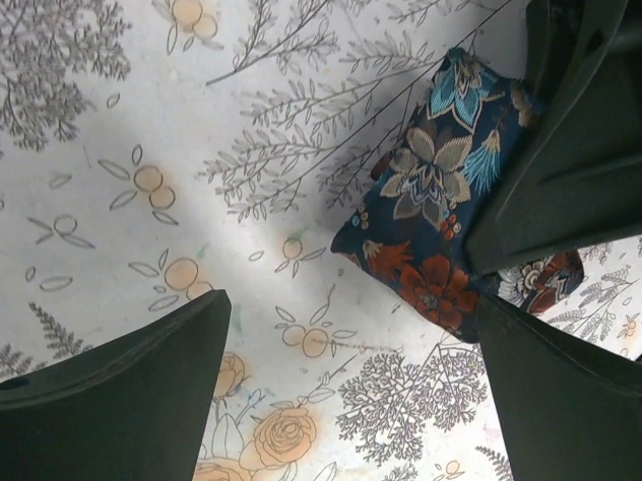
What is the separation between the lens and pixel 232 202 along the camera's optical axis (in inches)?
6.74

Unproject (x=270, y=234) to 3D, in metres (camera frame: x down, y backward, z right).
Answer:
(-0.002, -0.176, -0.020)

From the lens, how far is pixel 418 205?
0.147 meters

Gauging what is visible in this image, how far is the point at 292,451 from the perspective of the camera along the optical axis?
190 millimetres

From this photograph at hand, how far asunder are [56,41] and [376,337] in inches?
6.34

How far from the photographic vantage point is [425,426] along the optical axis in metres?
0.205

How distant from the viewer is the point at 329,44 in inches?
6.78

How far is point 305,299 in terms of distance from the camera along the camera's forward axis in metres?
0.183

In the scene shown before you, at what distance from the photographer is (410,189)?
0.147 metres

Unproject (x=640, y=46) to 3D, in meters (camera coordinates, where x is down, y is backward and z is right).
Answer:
(-0.061, -0.128, 0.100)

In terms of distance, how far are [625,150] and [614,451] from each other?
107 millimetres

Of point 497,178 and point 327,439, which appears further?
point 327,439

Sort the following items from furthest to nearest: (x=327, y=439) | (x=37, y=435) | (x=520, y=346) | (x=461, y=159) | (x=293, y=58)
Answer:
(x=327, y=439), (x=293, y=58), (x=461, y=159), (x=520, y=346), (x=37, y=435)

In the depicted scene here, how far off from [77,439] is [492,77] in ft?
0.487

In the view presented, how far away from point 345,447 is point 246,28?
7.05 inches

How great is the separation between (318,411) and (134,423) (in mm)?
114

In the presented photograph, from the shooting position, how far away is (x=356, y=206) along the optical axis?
7.21 inches

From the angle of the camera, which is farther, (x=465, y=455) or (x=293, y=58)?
(x=465, y=455)

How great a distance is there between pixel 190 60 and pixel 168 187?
1.82 inches

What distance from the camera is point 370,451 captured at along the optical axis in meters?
0.200

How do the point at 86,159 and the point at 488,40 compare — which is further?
the point at 488,40

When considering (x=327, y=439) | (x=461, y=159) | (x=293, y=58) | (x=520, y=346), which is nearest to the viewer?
(x=520, y=346)

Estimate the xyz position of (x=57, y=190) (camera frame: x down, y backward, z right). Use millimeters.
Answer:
(-17, -157, -89)
